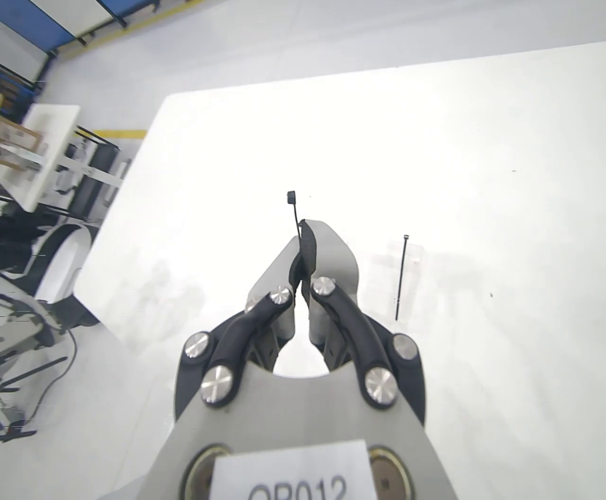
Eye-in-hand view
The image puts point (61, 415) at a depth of 5.1 ft.
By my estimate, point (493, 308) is 0.7 ft from the camera.
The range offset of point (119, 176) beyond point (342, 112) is 5.2 ft.
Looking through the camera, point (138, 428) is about 4.1 ft away.
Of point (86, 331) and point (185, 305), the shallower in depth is point (185, 305).
